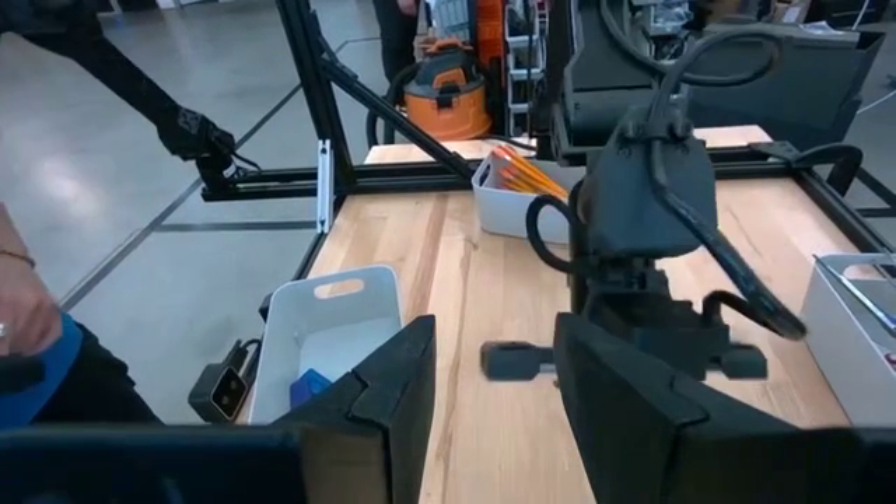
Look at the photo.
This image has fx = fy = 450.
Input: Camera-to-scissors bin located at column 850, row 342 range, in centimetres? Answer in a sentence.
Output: The distance from the camera to the scissors bin located at column 850, row 342 is 39.1 centimeters.
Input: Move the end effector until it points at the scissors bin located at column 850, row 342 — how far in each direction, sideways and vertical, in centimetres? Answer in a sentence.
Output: The sideways and vertical offset from the gripper's axis to the scissors bin located at column 850, row 342 is 33.9 centimeters to the right and 15.5 centimeters down.
